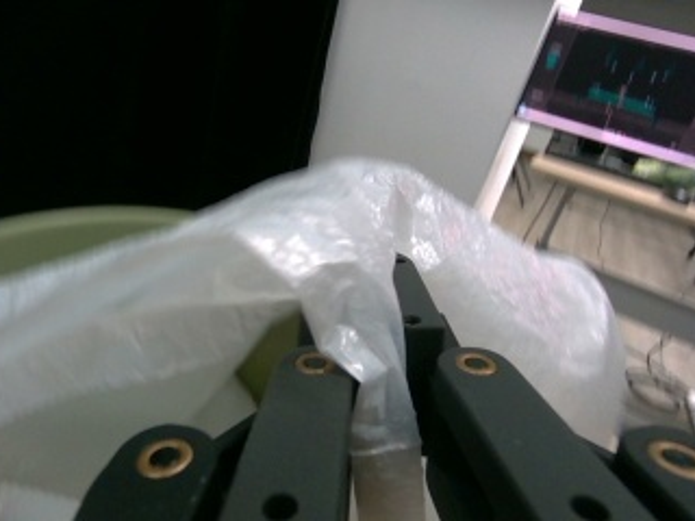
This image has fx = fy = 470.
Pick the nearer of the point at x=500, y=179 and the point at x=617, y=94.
point at x=617, y=94
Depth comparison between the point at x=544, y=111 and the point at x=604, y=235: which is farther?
point at x=604, y=235
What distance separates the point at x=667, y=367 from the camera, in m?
2.03
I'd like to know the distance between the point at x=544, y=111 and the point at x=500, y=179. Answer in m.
0.45
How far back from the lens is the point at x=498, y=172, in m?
1.94
